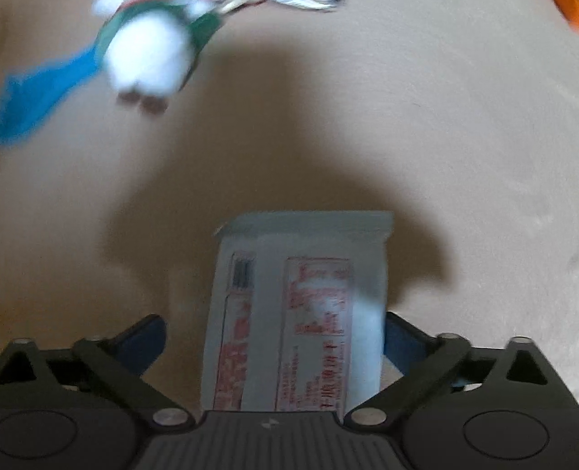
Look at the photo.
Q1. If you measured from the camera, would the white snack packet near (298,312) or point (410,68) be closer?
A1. The white snack packet near (298,312).

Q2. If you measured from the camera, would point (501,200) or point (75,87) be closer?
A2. Point (501,200).

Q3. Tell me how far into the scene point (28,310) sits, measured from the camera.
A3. 157 mm.

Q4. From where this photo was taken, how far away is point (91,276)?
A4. 160 mm.

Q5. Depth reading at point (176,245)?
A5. 162 mm.

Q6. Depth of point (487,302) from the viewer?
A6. 140 mm.

